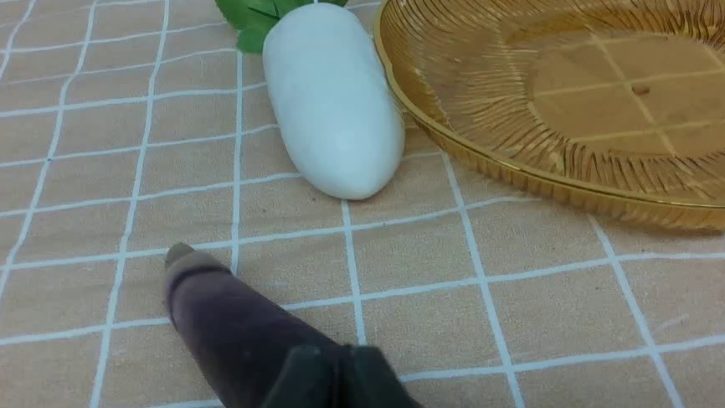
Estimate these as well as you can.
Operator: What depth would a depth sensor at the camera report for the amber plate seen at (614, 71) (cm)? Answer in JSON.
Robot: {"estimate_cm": 37.7}
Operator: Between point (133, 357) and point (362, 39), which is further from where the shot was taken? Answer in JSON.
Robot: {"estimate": "point (362, 39)"}
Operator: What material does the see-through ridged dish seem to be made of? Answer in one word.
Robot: Plastic
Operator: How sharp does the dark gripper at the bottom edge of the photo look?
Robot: The dark gripper at the bottom edge looks blurry and out of focus.
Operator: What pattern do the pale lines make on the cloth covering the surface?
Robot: The pale lines form a grid of squares across the cloth.
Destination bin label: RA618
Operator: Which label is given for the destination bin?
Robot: The destination bin label is RA618.
